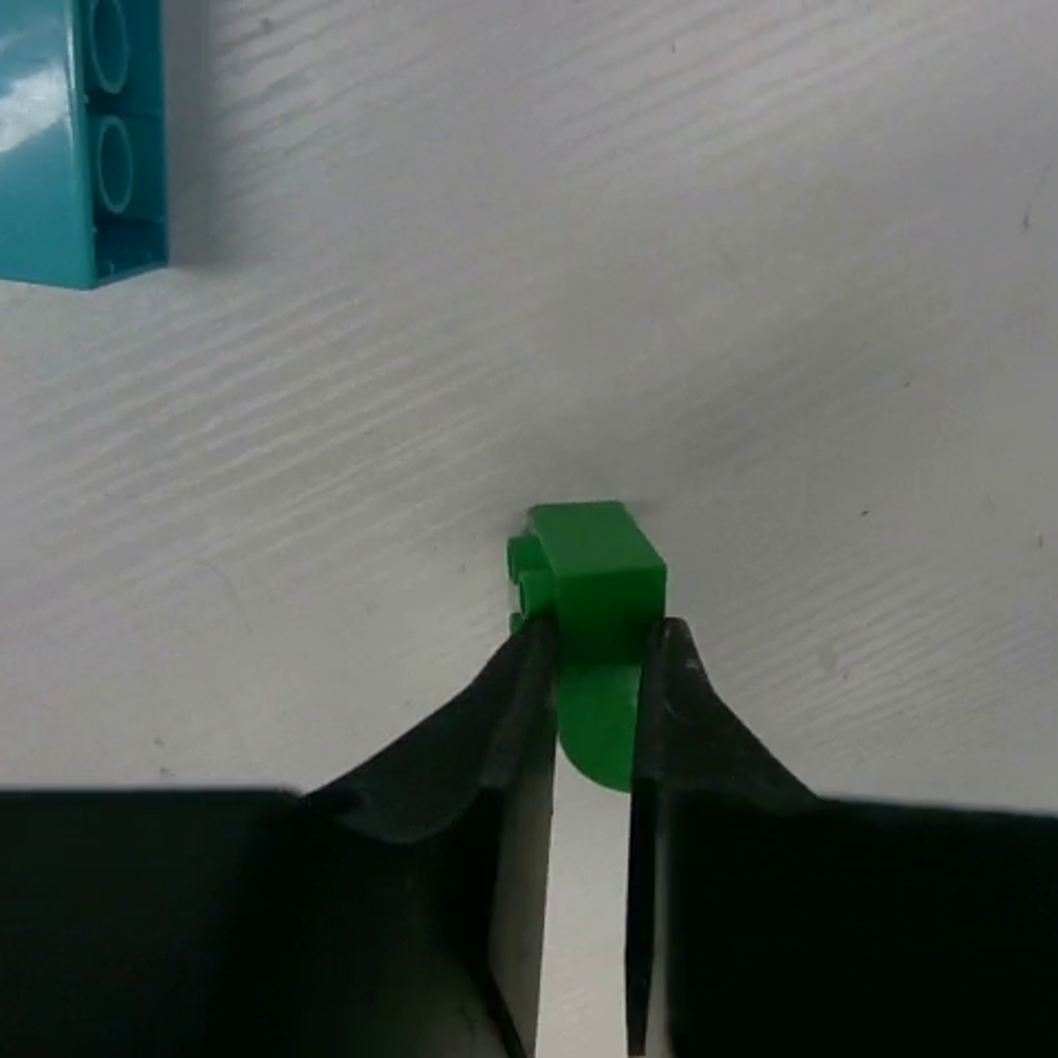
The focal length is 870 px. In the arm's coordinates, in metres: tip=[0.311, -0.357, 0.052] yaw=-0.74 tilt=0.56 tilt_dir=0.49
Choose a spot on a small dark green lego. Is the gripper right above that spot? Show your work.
Small dark green lego: at (589, 578)
Going straight down, the gripper lands at: (587, 640)
Offset right in the image ≈ 0.000 m
Offset up in the image ≈ 0.013 m
Image right, in the arm's axes = (cos(yaw), sin(yaw)) = (cos(-0.74), sin(-0.74)) = (0.738, -0.674)
Image up, in the arm's axes = (-sin(yaw), cos(yaw)) = (0.674, 0.738)
Move = offset right × image right + offset up × image up = 0.000 × (0.738, -0.674) + 0.013 × (0.674, 0.738) = (0.009, 0.010) m
Target = tip + move = (0.311, -0.357) + (0.009, 0.010) = (0.320, -0.347) m
Length of the move = √(0.009² + 0.010²) = 0.013 m
Lined up (within 0.02 m)? 0.013 < 0.02, so yes
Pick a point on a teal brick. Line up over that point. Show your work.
Teal brick: at (45, 133)
Going straight down, the gripper lands at: (587, 640)
Offset right in the image ≈ -0.069 m
Offset up in the image ≈ 0.078 m
Image right, in the arm's axes = (cos(yaw), sin(yaw)) = (cos(-0.74), sin(-0.74)) = (0.738, -0.674)
Image up, in the arm's axes = (-sin(yaw), cos(yaw)) = (0.674, 0.738)
Move = offset right × image right + offset up × image up = -0.069 × (0.738, -0.674) + 0.078 × (0.674, 0.738) = (0.002, 0.104) m
Target = tip + move = (0.311, -0.357) + (0.002, 0.104) = (0.313, -0.253) m
Length of the move = √(0.002² + 0.104²) = 0.104 m
Lined up already (within 0.02 m)? 0.104 ≥ 0.02, so no
